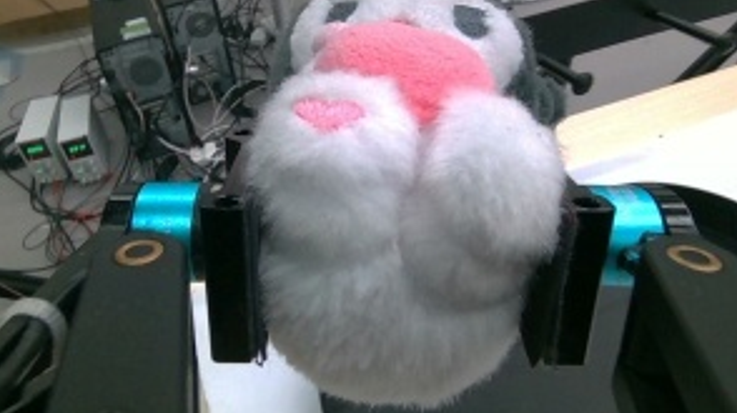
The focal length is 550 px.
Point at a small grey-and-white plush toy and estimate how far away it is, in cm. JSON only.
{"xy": [404, 211], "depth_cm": 7.2}
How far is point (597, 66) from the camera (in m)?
1.696
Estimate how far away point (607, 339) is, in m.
0.314
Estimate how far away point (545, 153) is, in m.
0.074
